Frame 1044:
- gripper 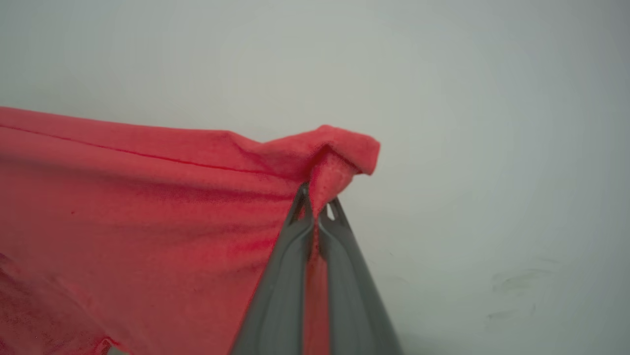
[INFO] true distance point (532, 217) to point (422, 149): 0.206 m
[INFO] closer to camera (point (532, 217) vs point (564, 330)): point (532, 217)
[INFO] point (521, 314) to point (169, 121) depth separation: 0.108 m
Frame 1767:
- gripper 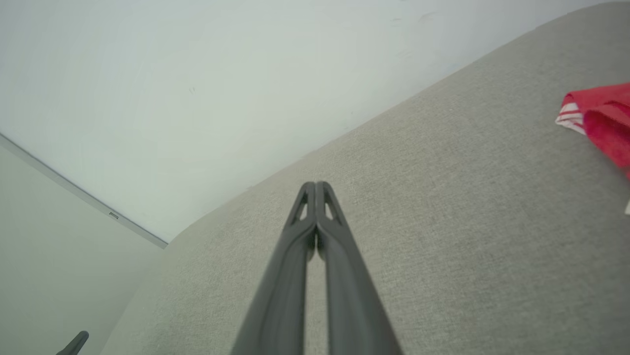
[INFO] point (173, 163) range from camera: 0.786 m
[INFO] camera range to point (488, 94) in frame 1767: 0.298 m
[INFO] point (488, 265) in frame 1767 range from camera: 0.174 m
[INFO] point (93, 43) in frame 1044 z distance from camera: 0.299 m
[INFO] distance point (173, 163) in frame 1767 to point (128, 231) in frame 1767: 0.494 m
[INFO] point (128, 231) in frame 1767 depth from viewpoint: 1.014 m
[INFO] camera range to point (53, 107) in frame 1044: 0.317 m
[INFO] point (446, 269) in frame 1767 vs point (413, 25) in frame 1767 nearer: point (446, 269) in frame 1767
